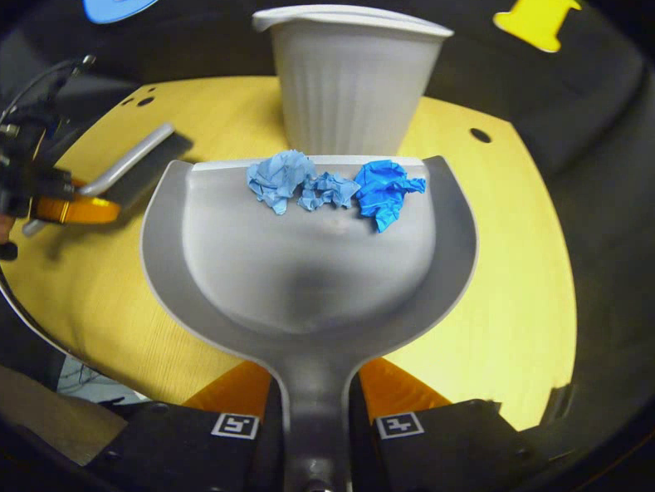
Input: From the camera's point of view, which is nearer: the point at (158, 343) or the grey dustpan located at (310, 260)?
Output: the grey dustpan located at (310, 260)
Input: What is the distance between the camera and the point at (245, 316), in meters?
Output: 0.159m
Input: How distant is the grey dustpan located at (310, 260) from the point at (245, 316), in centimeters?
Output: 6.0cm
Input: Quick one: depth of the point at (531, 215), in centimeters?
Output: 31.5cm
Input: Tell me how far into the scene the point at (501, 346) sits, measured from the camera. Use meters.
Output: 0.233m
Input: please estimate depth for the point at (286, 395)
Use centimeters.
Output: 9.4cm
